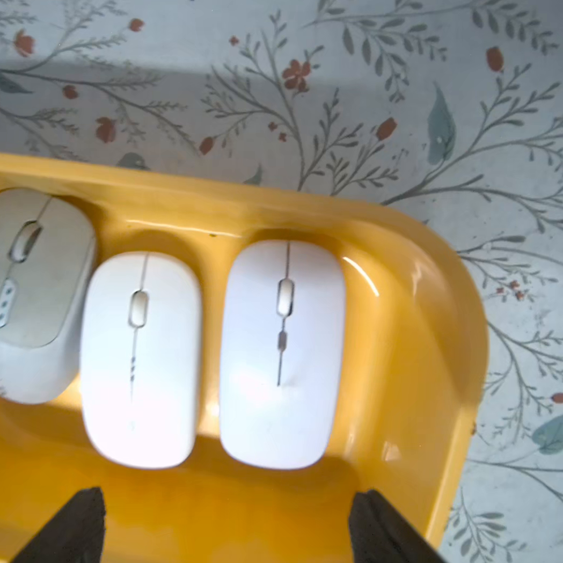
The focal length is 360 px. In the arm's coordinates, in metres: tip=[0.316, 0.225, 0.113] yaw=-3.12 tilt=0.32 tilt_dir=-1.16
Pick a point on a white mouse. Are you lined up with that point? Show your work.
White mouse: pixel (140, 328)
Going straight down, the gripper lands at: (254, 388)
Gap right in the picture ≈ -0.054 m
Gap up in the picture ≈ 0.026 m
Picture right, in the arm's axes = (cos(yaw), sin(yaw)) = (cos(-3.12), sin(-3.12)) = (-1.000, -0.022)
Picture up, in the arm's axes = (-sin(yaw), cos(yaw)) = (0.022, -1.000)
Move = gap right × picture right + gap up × picture up = -0.054 × (-1.000, -0.022) + 0.026 × (0.022, -1.000) = (0.055, -0.025) m
Goal = tip + move = (0.316, 0.225) + (0.055, -0.025) = (0.371, 0.200) m
Distance to move = √(0.055² + (-0.025)²) = 0.060 m
Lined up (within 0.02 m)? 0.060 ≥ 0.02, so no
